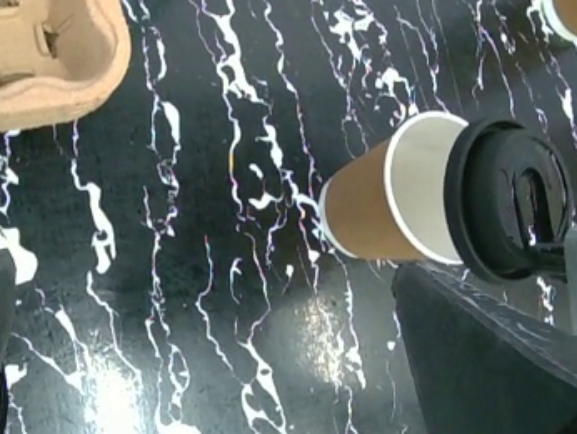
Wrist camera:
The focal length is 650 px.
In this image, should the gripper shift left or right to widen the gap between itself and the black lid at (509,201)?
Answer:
left
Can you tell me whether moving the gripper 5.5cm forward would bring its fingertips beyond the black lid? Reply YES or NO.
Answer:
NO
